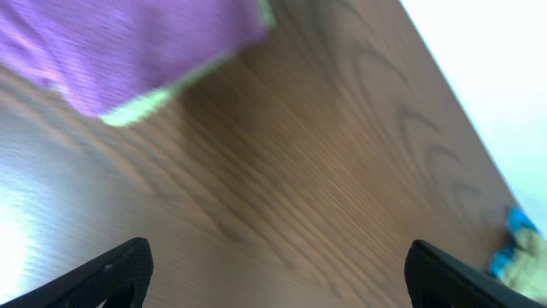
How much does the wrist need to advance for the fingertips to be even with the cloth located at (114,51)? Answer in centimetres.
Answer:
8.9 centimetres.
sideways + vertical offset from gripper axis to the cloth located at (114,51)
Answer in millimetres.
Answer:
87 millimetres left, then 56 millimetres up.
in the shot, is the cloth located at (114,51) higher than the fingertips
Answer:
Yes.
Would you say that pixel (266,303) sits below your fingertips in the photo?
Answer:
Yes.
